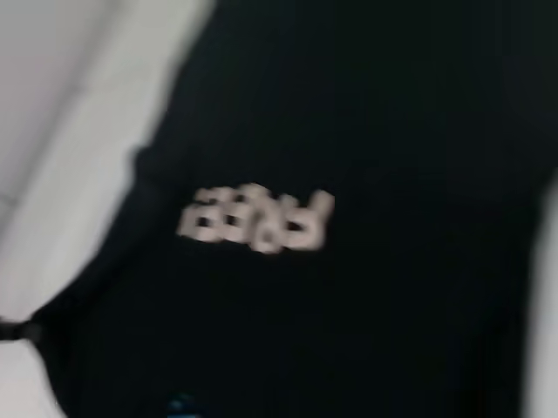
Operator: Does the camera see point (313, 171) at a greater distance than point (44, 399)?
Robot: Nope
Operator: Does the camera see point (297, 62) at a greater distance than point (172, 14)?
Robot: Nope
Operator: Does the camera see point (418, 173) at a greater distance than point (289, 100)?
Robot: Nope
Operator: Let me know the depth of point (466, 157). (Unit: cm) Leave out the unit.
Robot: 33.6
